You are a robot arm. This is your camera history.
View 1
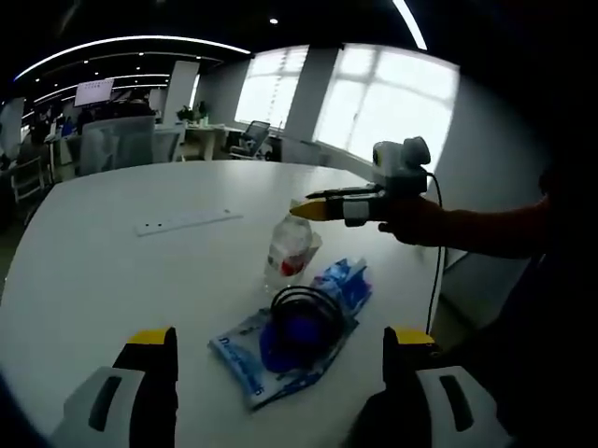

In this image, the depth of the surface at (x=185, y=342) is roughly 224 mm.
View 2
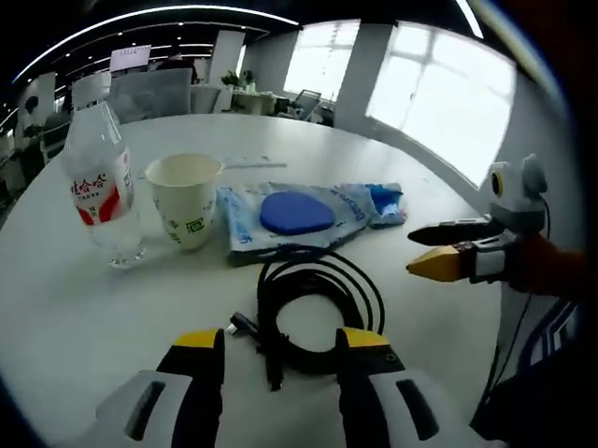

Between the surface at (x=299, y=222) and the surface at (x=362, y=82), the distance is 2886 mm.
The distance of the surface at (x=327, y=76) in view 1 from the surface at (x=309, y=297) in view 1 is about 3124 mm.
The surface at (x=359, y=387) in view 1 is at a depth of 218 mm.
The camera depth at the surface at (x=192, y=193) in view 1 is 574 mm.
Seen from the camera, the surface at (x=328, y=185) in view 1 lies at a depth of 937 mm.
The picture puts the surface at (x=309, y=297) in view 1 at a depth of 341 mm.
